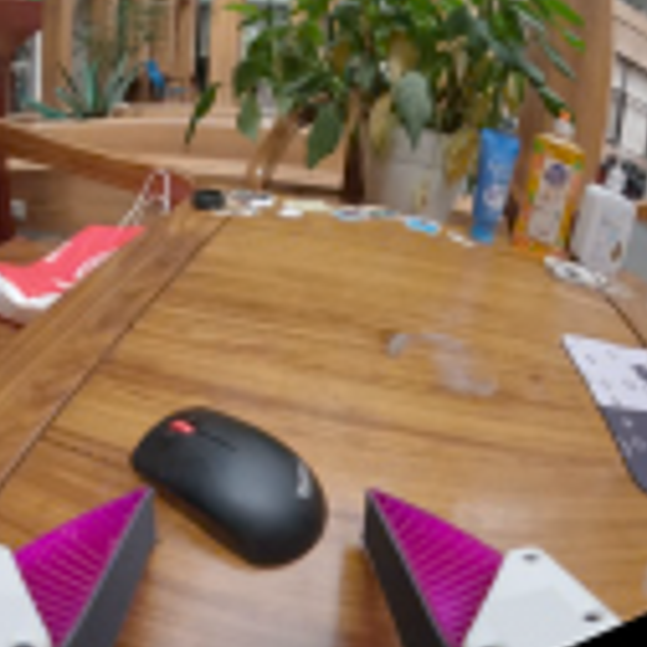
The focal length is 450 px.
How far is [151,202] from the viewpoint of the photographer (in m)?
0.807

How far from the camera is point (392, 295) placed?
42.3 centimetres

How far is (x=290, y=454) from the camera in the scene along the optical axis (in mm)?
205

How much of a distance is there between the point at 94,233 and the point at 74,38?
18.618ft

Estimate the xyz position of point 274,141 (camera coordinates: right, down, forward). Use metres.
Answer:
(-0.110, -0.453, 1.050)

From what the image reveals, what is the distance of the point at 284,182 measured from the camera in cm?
158.1

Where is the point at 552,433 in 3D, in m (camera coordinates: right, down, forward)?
(0.164, 0.075, 0.281)

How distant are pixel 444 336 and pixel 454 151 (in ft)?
2.418

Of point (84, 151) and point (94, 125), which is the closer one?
point (84, 151)

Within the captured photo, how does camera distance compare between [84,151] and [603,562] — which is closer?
[603,562]

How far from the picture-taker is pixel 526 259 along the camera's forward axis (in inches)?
23.50

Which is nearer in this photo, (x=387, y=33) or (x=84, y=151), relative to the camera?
(x=84, y=151)

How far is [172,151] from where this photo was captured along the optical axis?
2.000 meters

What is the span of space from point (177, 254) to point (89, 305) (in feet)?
0.411

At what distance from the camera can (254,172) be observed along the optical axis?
921 millimetres

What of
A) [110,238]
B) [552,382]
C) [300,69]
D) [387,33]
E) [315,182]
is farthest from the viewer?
[315,182]

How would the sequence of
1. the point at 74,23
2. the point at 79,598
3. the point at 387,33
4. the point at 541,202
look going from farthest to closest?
1. the point at 74,23
2. the point at 387,33
3. the point at 541,202
4. the point at 79,598

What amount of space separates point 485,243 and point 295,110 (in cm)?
68.1

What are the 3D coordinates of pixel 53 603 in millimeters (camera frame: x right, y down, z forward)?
(-59, 65, 73)

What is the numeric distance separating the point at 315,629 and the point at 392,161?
0.987 meters

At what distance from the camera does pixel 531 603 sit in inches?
3.12

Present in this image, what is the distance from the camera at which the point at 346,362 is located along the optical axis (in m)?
0.321

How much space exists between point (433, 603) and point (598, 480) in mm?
226
